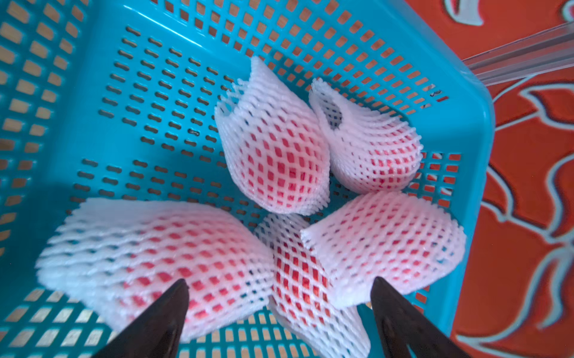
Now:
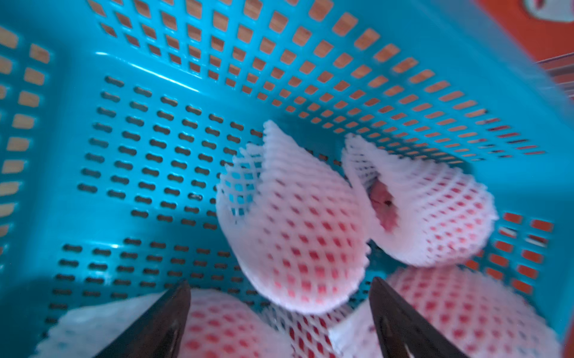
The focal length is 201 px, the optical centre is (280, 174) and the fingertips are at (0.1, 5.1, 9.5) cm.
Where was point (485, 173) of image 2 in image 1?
[417, 123]
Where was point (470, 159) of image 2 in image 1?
[406, 111]
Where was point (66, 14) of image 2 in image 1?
out of view
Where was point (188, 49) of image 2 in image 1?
[196, 6]
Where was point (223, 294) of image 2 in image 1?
[216, 209]
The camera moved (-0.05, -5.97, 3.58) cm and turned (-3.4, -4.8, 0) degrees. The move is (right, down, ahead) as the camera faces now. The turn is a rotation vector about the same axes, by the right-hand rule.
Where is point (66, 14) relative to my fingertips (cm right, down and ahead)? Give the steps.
Same point in image 1: out of view, so can't triangulate
Estimated depth ≈ 9.2 cm
Right of the camera ≈ -9.8 cm
Down from the camera ≈ -6.8 cm
Offset = (right, down, depth) - fingertips = (-9.8, -6.8, 9.2) - (0.1, 5.1, 9.5) = (-9.9, -11.9, -0.3) cm
Between the fingers? no
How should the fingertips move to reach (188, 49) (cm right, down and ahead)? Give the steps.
Same point in image 1: (196, 6)
Lens distortion: small, but non-square pixels can throw off triangulation
Estimated depth ≈ 10.5 cm
Right of the camera ≈ -4.8 cm
Down from the camera ≈ -6.1 cm
Offset = (right, down, depth) - fingertips = (-4.8, -6.1, 10.5) - (0.1, 5.1, 9.5) = (-4.9, -11.2, 1.0) cm
Between the fingers? no
